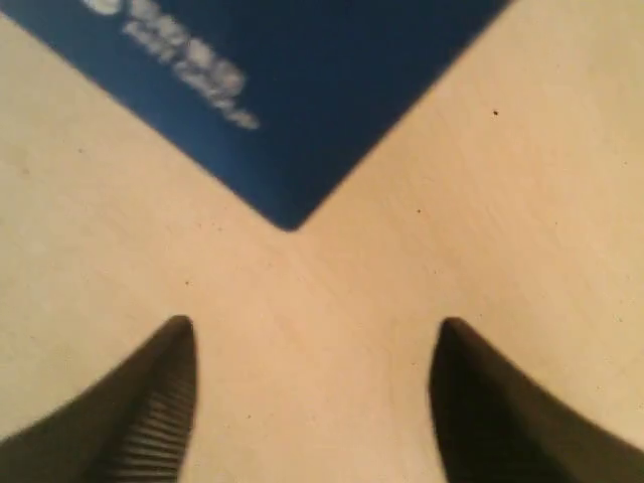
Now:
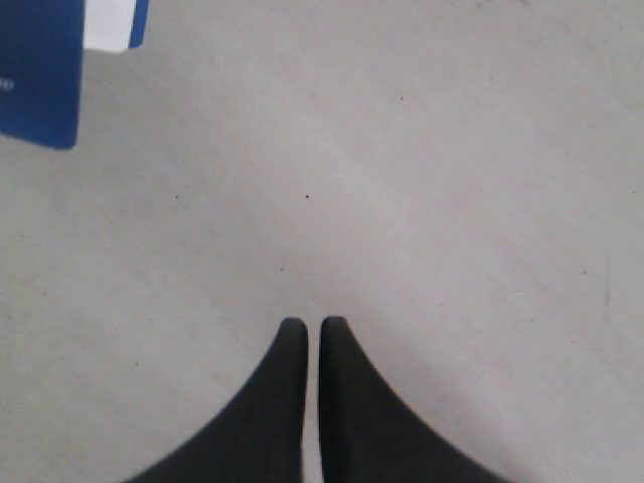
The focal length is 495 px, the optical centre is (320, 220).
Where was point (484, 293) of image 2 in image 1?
out of view
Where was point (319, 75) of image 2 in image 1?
out of view
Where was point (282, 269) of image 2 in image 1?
[411, 206]
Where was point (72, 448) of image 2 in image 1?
[69, 362]
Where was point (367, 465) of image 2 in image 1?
on the gripper
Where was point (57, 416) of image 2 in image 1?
[56, 317]
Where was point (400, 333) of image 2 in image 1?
[545, 340]
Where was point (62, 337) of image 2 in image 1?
[81, 215]
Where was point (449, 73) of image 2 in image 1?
out of view
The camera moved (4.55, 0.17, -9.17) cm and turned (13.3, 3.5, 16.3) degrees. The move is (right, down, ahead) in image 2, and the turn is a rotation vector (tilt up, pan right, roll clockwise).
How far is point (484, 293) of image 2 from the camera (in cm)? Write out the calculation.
Match in image 1: out of view, so can't triangulate
Depth by eye ≈ 28.5 cm
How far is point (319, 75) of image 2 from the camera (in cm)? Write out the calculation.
Match in image 1: out of view, so can't triangulate
Depth by eye ≈ 27.7 cm
